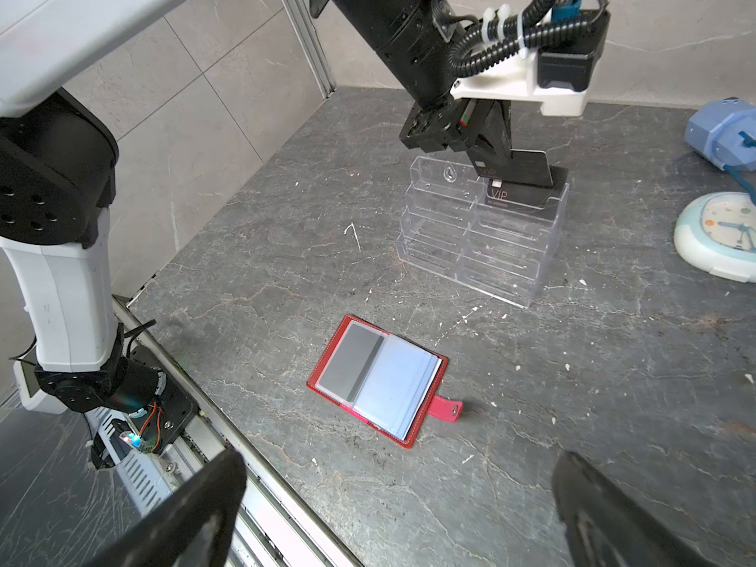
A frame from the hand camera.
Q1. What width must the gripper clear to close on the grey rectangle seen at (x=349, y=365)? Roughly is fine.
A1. 53 mm.

